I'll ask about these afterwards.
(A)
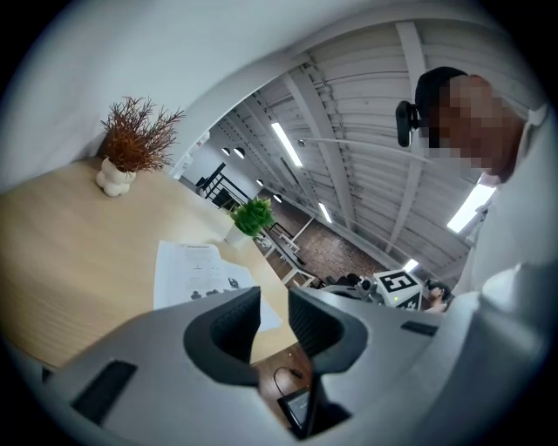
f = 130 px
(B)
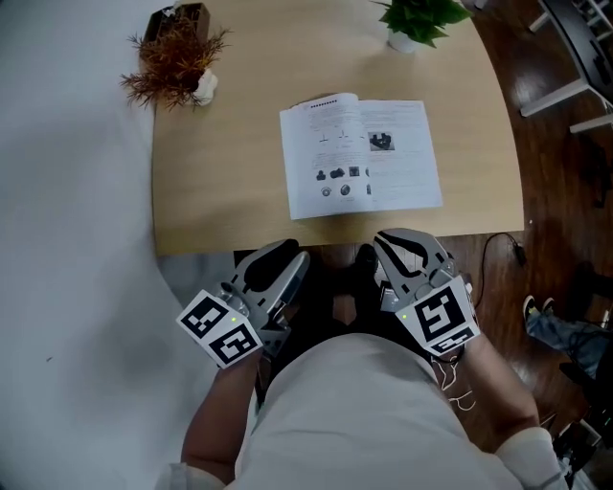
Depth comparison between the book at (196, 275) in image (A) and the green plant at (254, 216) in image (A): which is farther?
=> The green plant.
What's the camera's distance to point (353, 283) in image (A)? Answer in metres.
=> About 2.16 metres.
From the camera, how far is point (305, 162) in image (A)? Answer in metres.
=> About 3.76 metres.
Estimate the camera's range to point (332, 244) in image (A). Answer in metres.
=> About 4.24 metres.
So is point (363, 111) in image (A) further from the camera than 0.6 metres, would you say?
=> Yes.
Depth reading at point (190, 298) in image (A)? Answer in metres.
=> About 0.21 metres.
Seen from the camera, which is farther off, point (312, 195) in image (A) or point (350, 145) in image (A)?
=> Point (312, 195) in image (A).
